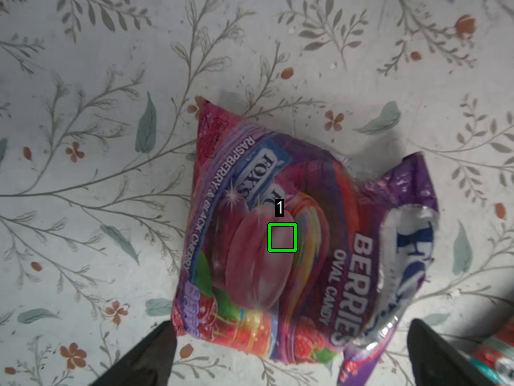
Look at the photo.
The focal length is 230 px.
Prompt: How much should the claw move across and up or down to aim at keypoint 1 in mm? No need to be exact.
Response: 4 mm to the left, 28 mm up

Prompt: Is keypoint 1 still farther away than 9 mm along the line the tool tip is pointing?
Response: Yes

